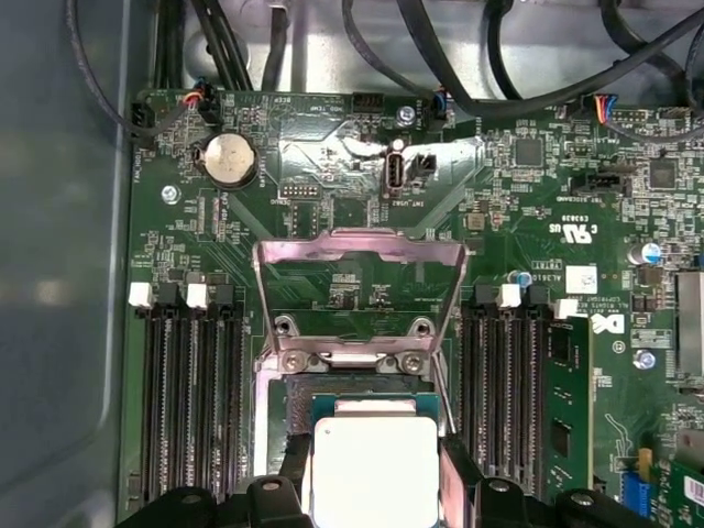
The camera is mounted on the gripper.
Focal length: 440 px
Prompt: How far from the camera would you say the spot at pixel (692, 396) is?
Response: About 0.180 metres.

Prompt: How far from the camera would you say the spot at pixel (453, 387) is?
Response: About 0.175 metres.

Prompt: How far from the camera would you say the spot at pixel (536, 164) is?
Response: About 0.182 metres.

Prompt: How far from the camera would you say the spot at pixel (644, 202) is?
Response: About 0.183 metres.

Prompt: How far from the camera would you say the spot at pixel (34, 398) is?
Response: About 0.124 metres.

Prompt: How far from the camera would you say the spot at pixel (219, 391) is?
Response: About 0.171 metres.

